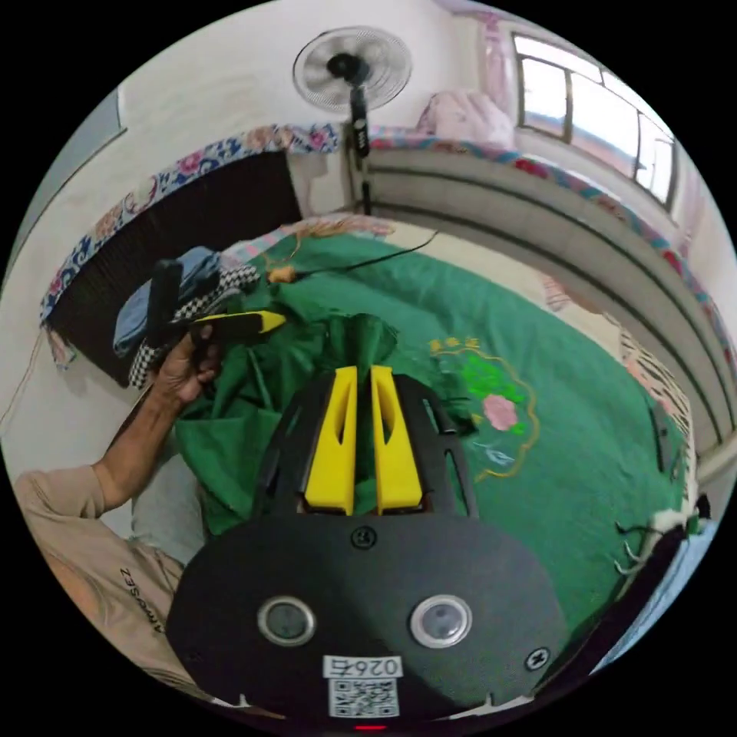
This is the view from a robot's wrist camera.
Q1. Tell me how far into the scene the spot at pixel x=437, y=184 sits, measured from the camera.
A1. 872 millimetres

Q2. Tell me how far into the scene the spot at pixel x=302, y=544 sits, measured from the camera.
A2. 42 millimetres

Q3. Tell me how far into the scene the spot at pixel x=556, y=385 sits, measured from the camera.
A3. 304 millimetres

Q4. Tell me how far into the scene the spot at pixel x=355, y=193 sits, measured from the camera.
A4. 1231 millimetres

